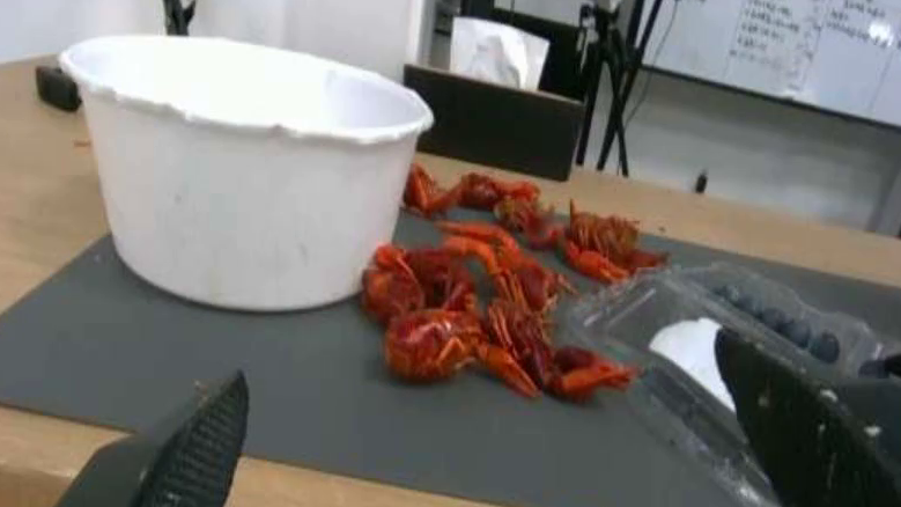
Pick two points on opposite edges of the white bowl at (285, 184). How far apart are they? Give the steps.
True size ≈ 17.5 cm
Opposite edges: (94, 149), (398, 205)
Apparent size = √((398 − 94)² + (205 − 149)²) = 309 px
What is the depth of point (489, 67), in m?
0.732
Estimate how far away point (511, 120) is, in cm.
70.4
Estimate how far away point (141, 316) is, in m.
0.311
